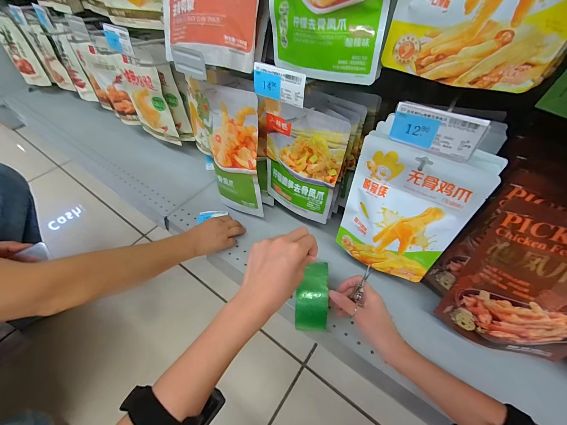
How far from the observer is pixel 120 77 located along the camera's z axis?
29.34 inches

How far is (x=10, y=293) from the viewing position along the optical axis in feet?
0.95

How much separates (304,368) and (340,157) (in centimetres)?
45.6

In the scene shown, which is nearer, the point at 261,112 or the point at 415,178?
the point at 415,178

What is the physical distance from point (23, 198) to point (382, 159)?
65.3cm

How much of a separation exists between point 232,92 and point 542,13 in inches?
15.84

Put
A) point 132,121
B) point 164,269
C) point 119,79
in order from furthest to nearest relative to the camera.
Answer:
1. point 132,121
2. point 119,79
3. point 164,269

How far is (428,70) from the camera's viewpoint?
29.5 cm

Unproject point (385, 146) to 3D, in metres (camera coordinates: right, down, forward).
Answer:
(0.143, -0.093, 0.347)

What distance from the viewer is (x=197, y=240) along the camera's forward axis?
50.9 centimetres

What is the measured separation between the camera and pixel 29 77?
1142mm

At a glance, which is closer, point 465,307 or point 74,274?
point 74,274

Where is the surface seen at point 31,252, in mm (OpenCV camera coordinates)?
(-421, 67, 413)

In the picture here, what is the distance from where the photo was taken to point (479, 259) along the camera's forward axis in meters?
0.35

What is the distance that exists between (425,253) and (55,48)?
138.8 centimetres

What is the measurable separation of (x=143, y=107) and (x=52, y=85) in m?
0.85

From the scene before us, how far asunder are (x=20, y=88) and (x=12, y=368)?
1.40m

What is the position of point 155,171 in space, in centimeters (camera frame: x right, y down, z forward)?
(-41.3, -13.1, 79.8)

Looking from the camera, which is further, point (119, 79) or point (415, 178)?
point (119, 79)

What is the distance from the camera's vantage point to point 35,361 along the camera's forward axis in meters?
0.49

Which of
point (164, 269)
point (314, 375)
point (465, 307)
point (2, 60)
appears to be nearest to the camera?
point (465, 307)

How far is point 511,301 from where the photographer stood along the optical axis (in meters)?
0.34

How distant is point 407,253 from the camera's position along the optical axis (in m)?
0.42
